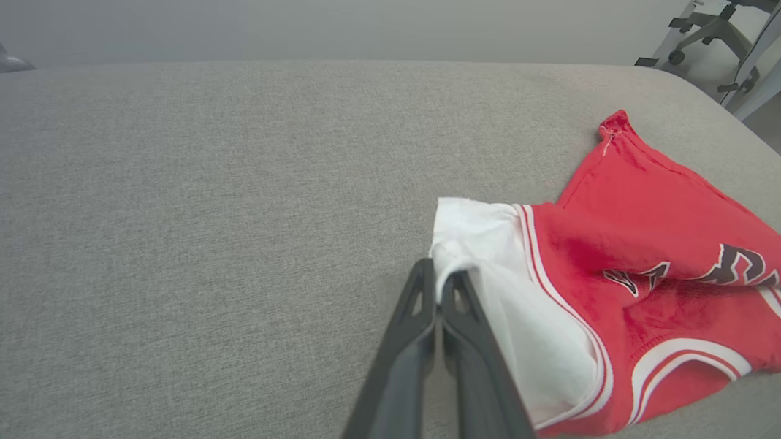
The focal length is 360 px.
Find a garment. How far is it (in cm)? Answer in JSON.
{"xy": [628, 274], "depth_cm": 26.3}
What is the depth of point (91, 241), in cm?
20.3
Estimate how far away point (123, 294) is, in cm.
19.1
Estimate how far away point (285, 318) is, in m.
0.204
